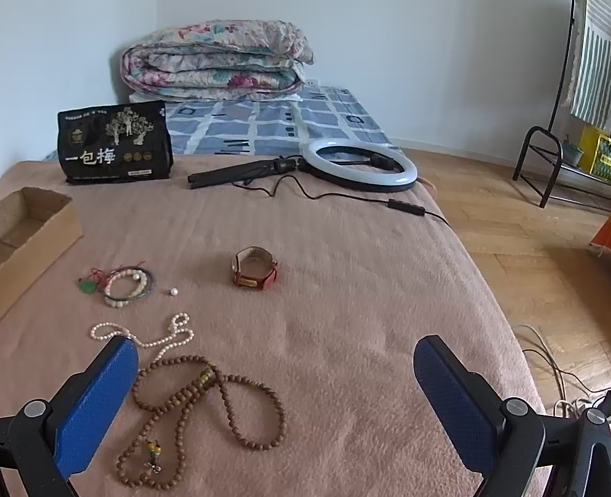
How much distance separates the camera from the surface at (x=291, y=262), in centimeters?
41.9
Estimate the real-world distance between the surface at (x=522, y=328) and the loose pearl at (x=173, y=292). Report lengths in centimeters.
91.1
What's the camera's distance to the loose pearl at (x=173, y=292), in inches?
13.9
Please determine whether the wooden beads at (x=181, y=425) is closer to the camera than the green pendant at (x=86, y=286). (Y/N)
Y
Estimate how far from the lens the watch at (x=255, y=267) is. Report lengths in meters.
0.401
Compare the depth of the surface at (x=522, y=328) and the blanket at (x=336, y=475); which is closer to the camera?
blanket at (x=336, y=475)
